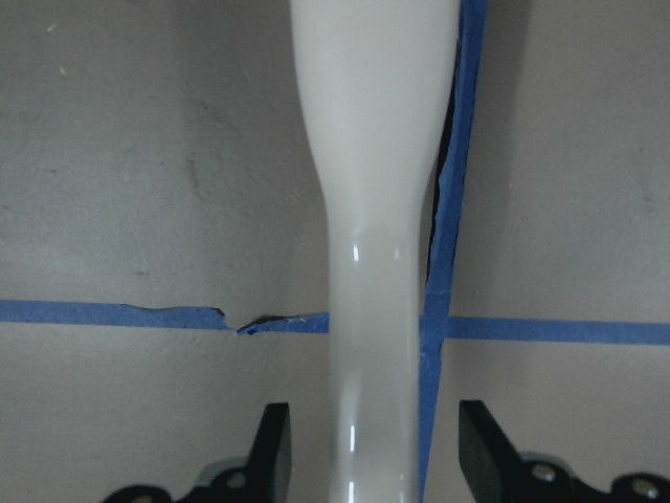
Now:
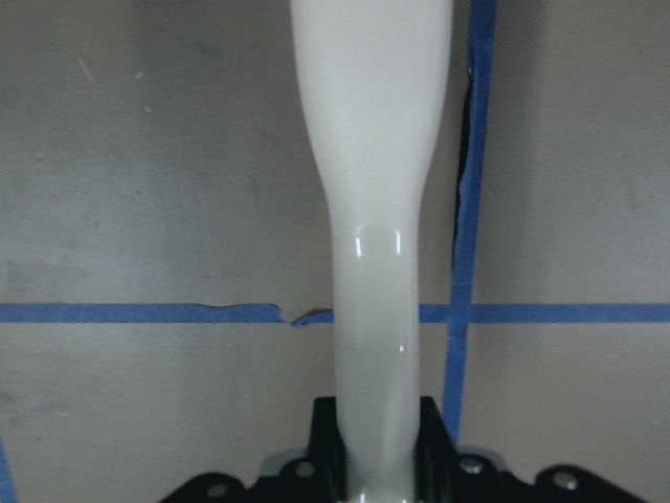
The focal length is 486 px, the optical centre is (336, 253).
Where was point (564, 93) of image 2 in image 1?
[570, 68]
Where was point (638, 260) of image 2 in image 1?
[647, 273]
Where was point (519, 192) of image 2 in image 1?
[510, 187]
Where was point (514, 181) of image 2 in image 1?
[504, 174]
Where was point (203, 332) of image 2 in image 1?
[135, 338]
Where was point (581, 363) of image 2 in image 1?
[574, 388]
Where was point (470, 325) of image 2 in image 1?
[446, 340]
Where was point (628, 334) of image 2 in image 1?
[631, 358]
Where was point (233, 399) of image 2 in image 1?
[172, 414]
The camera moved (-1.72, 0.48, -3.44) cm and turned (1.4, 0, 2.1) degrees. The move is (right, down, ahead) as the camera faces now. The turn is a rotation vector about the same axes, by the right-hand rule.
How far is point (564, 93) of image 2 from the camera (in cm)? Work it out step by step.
Same point in image 1: (570, 68)
Lens distortion: small
Without the rotation = (570, 68) rotated by (-1.4, 0, -2.1) degrees = (561, 73)
Shift in y = 73 - 93 = -20 px
Pixels from centre = 73 - 253 = -180 px
Depth = (focal length * move down - pixels from centre * move ahead) / shift = (486 * 0.48 - (-180) * (-3.44)) / (-20) = (233.28 - 619.2) / (-20) = -385.92 / (-20) = 19.3 cm
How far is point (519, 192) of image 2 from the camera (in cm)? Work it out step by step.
Same point in image 1: (510, 187)
Lens distortion: small
Without the rotation = (510, 187) rotated by (-1.4, 0, -2.1) degrees = (507, 193)
Shift in x = 507 - 519 = -12 px
Pixels from centre = 507 - 336 = 171 px
Depth = (focal length * move right - pixels from centre * move ahead) / shift = (486 * (-1.72) - 171 * (-3.44)) / (-12) = (-835.92 - (-588.24)) / (-12) = -247.68 / (-12) = 20.6 cm
